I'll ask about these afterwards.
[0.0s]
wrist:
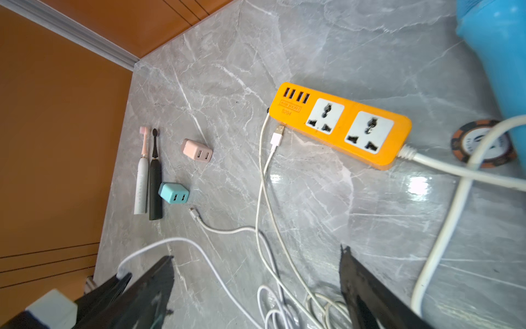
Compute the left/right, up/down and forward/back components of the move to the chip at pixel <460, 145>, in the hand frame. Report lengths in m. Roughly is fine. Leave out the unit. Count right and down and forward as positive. (0.19, -0.02, 0.10)
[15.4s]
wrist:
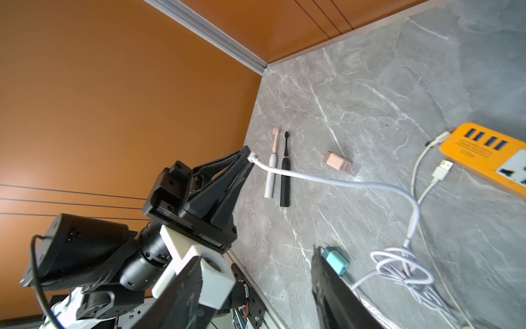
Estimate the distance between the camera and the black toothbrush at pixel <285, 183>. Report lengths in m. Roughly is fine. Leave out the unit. 0.53
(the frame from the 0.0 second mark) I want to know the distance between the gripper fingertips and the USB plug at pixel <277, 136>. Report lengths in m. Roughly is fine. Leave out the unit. 0.20
